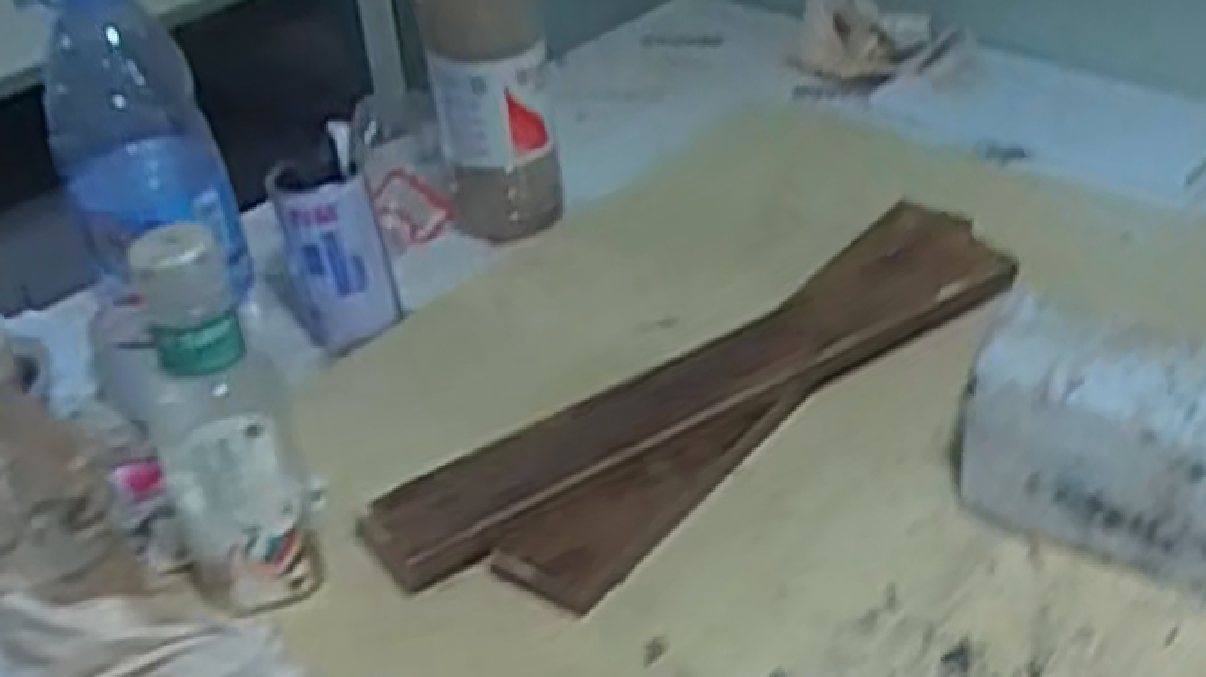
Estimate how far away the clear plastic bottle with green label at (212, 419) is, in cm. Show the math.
Endpoints: (145, 233), (285, 603)
Real size ~ 19.1 cm
Size in the image = sqrt((285 - 145)**2 + (603 - 233)**2) = 396 px
Focal length ~ 1410 px
Distance = focal length * real size / size in the image = 1410 * 19.1 / 396 = 68.0 cm
